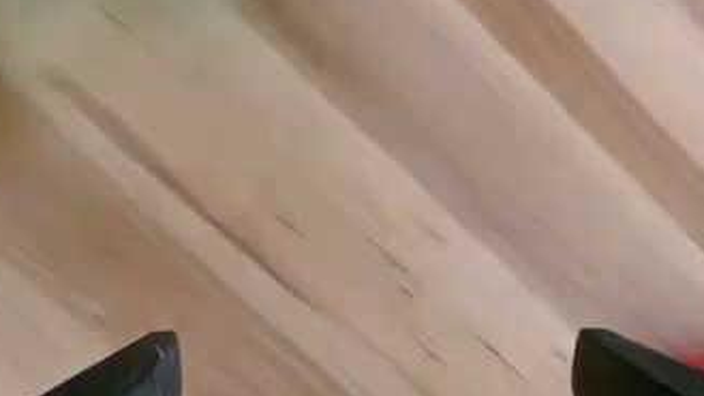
1. Next, the distance between pixel column 700, row 84 and pixel column 608, row 242. I need it in millimetres. Say it as you would aloud.
fifty-two millimetres
2. camera to pixel column 138, row 223 distance pls
I need it in millimetres. Say it as you would aloud.
one hundred eighty-four millimetres
3. Along the viewing direction, how far away is pixel column 5, row 9, in millimetres? Say it as you would aloud.
one hundred seventy-five millimetres
4. Looking at this photo, what's the depth of pixel column 317, row 3, in millimetres? Say it as you would aloud.
one hundred eighty-seven millimetres
5. Looking at this photo, what's the depth of pixel column 700, row 84, in millimetres? Say it as you would aloud.
two hundred three millimetres
